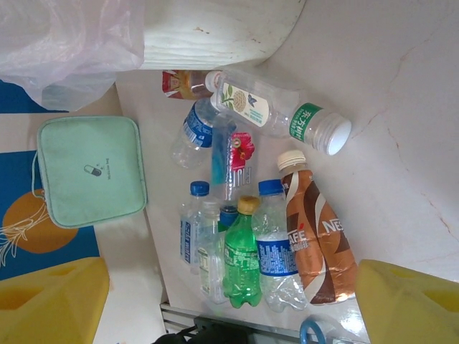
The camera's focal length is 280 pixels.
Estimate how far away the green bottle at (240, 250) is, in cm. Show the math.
Physical size ≈ 15.0 cm
Edge pixels: (240, 198), (242, 304)
Apparent size = √((242 − 240)² + (304 − 198)²) = 106 px
Distance = focal length × physical size ÷ apparent size = 280 × 15.0 ÷ 106 = 39.6 cm
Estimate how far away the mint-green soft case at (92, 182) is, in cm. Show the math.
Physical size ≈ 25.3 cm
Edge pixels: (84, 116), (98, 222)
Apparent size = √((98 − 84)² + (222 − 116)²) = 107 px
Distance = focal length × physical size ÷ apparent size = 280 × 25.3 ÷ 107 = 66.2 cm
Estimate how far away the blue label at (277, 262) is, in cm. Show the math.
Physical size ≈ 4.0 cm
Edge pixels: (275, 241), (279, 276)
Apparent size = √((279 − 275)² + (276 − 241)²) = 35 px
Distance = focal length × physical size ÷ apparent size = 280 × 4.0 ÷ 35 = 32.0 cm
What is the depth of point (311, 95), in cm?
31.6
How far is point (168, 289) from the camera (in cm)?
74.0
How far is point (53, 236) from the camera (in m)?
0.702
